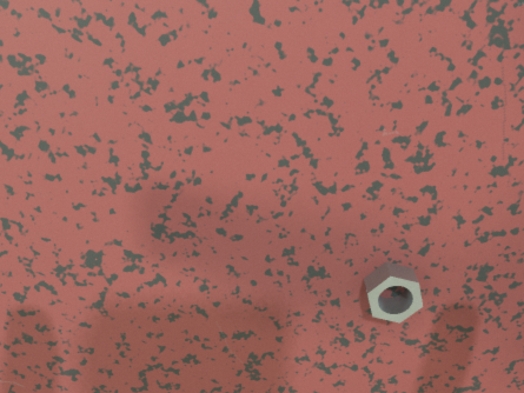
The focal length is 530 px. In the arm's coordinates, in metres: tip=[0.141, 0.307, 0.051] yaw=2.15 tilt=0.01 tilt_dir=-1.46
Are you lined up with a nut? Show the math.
Nut: at (398, 302)
Spot straight below the gripper: (274, 195)
Gap right in the picture ~ 0.032 m
Gap up in the picture ~ -0.029 m
Picture right, in the arm's axes = (cos(yaw), sin(yaw)) = (cos(2.15), sin(2.15)) = (-0.547, 0.837)
Picture up, in the arm's axes = (-sin(yaw), cos(yaw)) = (-0.837, -0.547)
Move = gap right * picture right + gap up * picture up = 0.032 * (-0.547, 0.837) + (-0.029) * (-0.837, -0.547) = (0.007, 0.043) m
New position = tip + move = (0.141, 0.307) + (0.007, 0.043) = (0.148, 0.350) m
Length of the move = sqrt(0.007**2 + 0.043**2) = 0.044 m
Lined up (within 0.02 m)? 0.044 >= 0.02, so no
